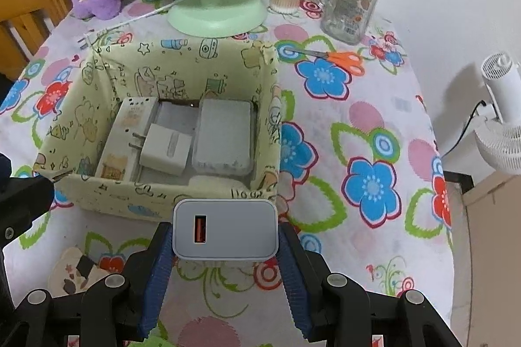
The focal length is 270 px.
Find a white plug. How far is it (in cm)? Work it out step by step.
Location: (165, 149)
Edge pixels: (152, 168), (166, 127)
Size in pixels = sqrt((166 - 152)^2 + (168 - 127)^2) = 43 px
Actual size: about 4.3 cm
Depth = focal length * actual size / size in pixels = 270 * 4.3 / 43 = 27.0 cm
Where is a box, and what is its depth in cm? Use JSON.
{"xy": [192, 68], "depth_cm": 26.4}
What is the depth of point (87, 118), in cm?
24.6
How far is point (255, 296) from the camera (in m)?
0.226
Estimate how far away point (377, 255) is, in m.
0.237
